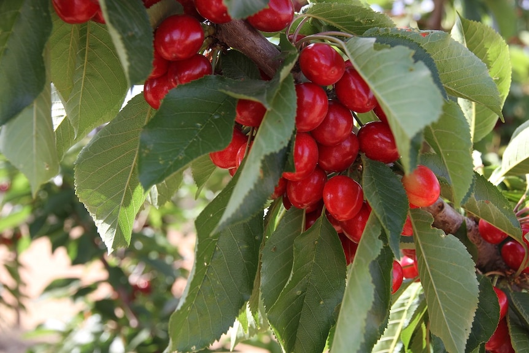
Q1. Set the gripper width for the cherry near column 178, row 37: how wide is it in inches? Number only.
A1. 0.9

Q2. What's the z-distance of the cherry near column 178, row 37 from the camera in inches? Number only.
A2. 12.4

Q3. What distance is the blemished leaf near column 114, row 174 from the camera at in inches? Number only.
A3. 14.5

